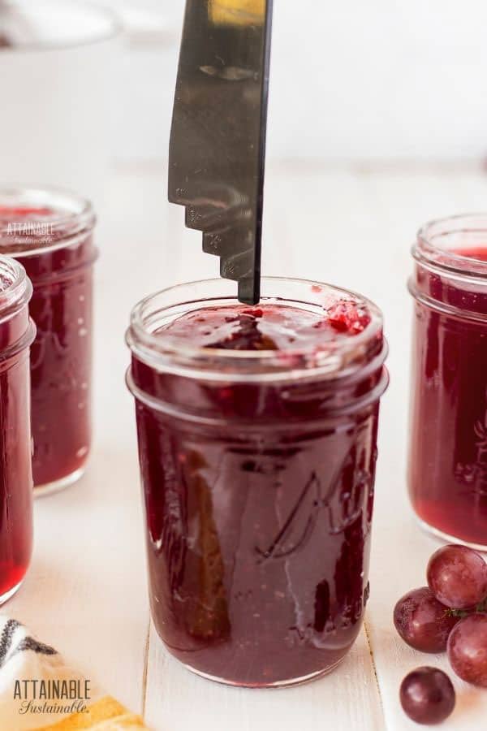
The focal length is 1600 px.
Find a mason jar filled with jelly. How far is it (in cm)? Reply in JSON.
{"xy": [257, 473], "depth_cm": 42.5}
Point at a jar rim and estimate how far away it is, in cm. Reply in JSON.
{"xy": [247, 360], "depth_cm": 41.6}
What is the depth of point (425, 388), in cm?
52.1
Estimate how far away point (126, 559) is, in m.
0.520
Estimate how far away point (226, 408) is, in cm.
41.9
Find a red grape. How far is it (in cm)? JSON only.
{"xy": [423, 620], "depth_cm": 46.0}
